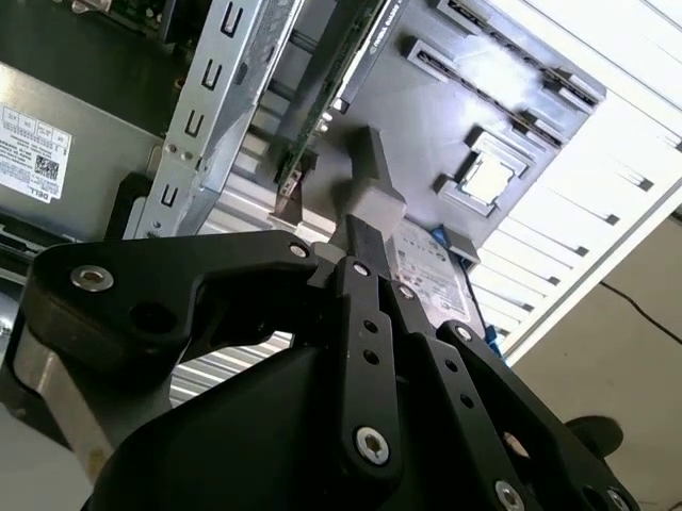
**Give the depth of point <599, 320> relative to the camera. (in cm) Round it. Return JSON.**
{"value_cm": 149}

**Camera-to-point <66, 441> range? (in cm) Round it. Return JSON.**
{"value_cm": 7}

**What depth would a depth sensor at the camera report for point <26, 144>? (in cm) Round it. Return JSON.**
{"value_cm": 20}

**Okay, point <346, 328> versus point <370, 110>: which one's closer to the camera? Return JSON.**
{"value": "point <346, 328>"}

